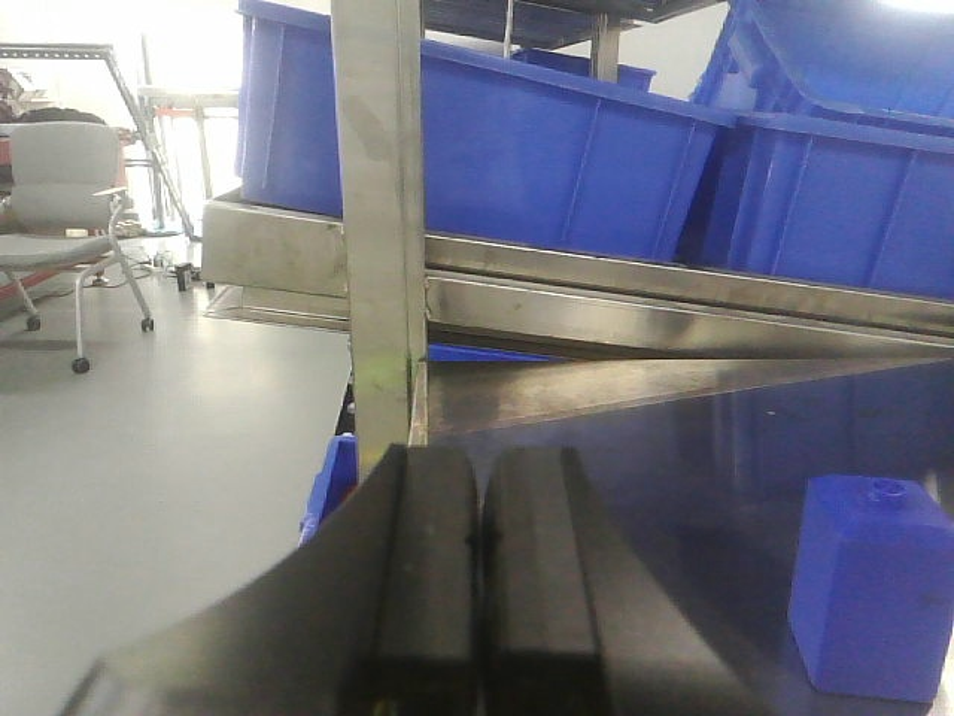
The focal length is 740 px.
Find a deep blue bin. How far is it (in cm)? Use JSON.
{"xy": [820, 200], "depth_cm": 68.3}
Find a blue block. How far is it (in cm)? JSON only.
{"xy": [872, 585], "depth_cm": 26.2}
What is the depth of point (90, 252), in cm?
260.0
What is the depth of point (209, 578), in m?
1.467
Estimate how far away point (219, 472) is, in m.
1.850
